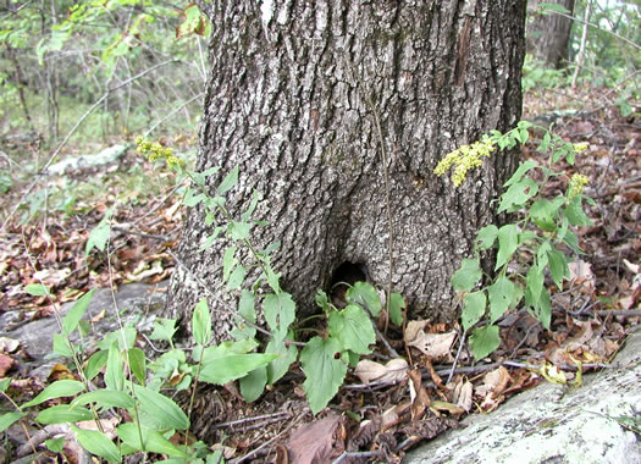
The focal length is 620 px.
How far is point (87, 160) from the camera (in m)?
2.42
